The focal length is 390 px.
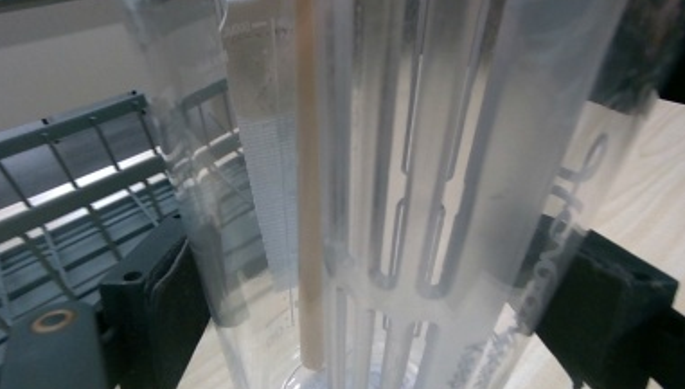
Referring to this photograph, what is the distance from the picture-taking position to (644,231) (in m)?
0.278

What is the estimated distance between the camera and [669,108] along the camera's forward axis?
42.3 centimetres

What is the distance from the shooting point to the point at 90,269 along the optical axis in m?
0.232

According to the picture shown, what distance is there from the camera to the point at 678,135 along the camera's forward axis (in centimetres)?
37.8

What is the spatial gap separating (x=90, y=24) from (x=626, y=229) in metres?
1.534

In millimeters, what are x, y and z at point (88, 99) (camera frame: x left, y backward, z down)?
(894, -1341, -333)

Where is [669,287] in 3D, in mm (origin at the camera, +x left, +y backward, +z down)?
(-52, -64, 15)

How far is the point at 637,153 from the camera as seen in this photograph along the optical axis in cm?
35.7

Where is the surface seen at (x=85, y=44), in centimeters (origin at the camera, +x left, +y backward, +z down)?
(85.7, -126.7, -50.0)

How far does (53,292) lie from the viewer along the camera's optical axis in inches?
8.71

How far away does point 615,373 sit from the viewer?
0.226 feet

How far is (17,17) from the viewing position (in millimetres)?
1136

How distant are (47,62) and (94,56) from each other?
0.136 meters

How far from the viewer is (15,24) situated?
114.2 cm

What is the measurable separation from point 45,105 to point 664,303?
5.352 ft
